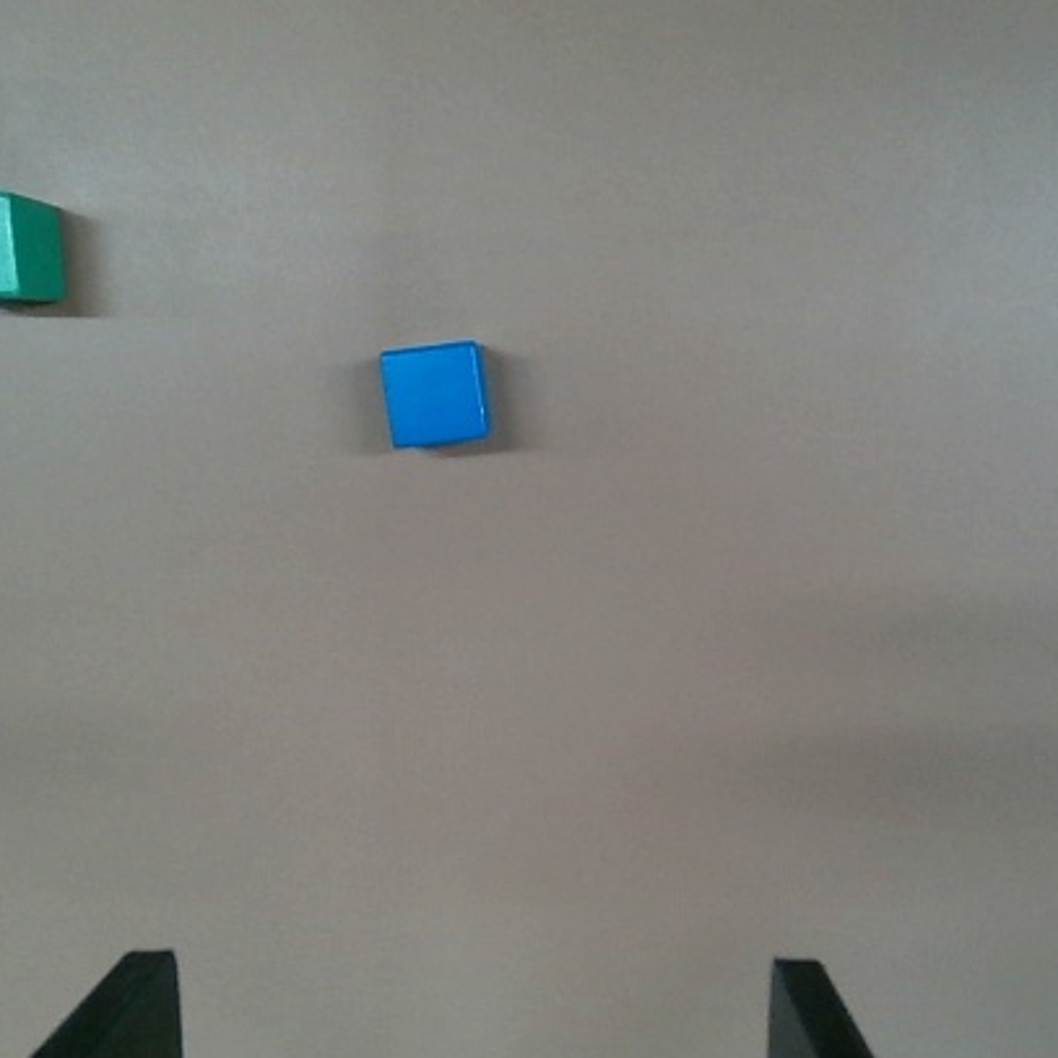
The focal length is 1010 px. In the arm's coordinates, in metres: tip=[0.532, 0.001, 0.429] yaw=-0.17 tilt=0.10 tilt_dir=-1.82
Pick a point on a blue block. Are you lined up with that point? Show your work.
Blue block: at (432, 383)
Going straight down, the gripper lands at: (531, 556)
Error right in the image ≈ -0.048 m
Error up in the image ≈ 0.098 m
Image right, in the arm's axes = (cos(yaw), sin(yaw)) = (cos(-0.17), sin(-0.17)) = (0.986, -0.169)
Image up, in the arm's axes = (-sin(yaw), cos(yaw)) = (0.169, 0.986)
Move = error right × image right + error up × image up = -0.048 × (0.986, -0.169) + 0.098 × (0.169, 0.986) = (-0.031, 0.105) m
Goal = tip + move = (0.532, 0.001) + (-0.031, 0.105) = (0.501, 0.106) m
Distance to move = √((-0.031)² + 0.105²) = 0.109 m
Lined up (within 0.02 m)? 0.109 ≥ 0.02, so no
